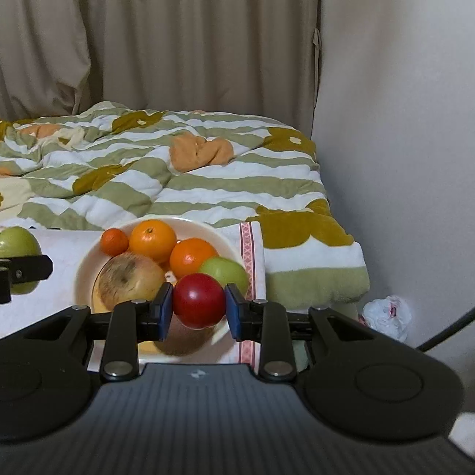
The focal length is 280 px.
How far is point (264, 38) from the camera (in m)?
1.056
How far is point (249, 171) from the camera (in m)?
0.822
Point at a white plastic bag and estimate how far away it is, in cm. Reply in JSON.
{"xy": [387, 315], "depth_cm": 52.9}
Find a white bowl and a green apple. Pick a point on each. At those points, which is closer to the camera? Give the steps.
White bowl: pixel (186, 228), depth ≈ 36.0 cm
Green apple: pixel (226, 271), depth ≈ 25.2 cm
Comparison: 25.2 < 36.0
Closer to the camera: green apple
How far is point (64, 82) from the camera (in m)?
1.114
